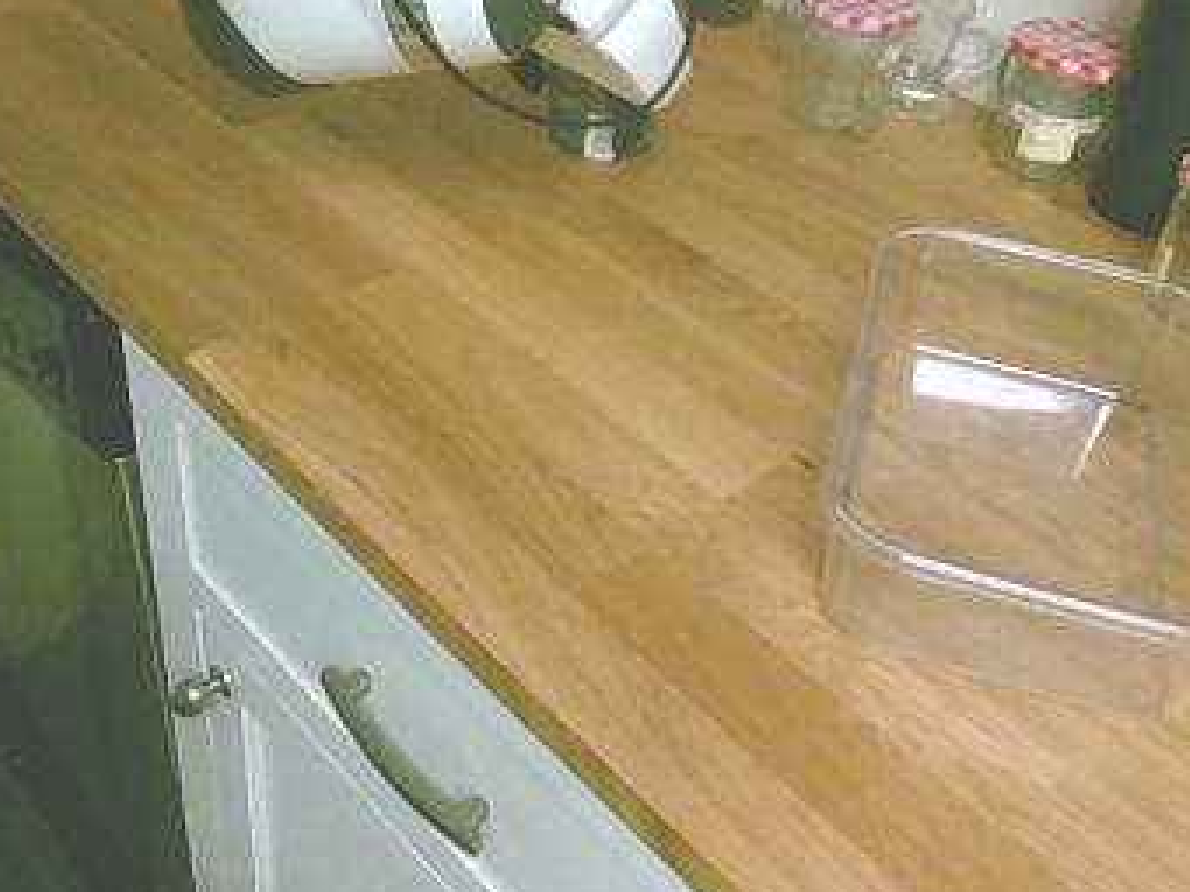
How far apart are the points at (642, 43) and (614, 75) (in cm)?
4.5
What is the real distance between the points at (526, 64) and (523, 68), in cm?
0.4
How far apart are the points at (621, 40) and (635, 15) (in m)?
0.016
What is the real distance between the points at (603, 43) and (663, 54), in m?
0.045
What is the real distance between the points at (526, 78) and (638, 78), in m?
0.180
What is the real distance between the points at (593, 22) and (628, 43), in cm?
3.1
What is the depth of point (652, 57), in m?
0.758
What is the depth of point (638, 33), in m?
0.745
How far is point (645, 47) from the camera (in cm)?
75.0
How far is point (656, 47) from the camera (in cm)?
75.6
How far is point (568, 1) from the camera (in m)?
0.722
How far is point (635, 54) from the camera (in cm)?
74.8
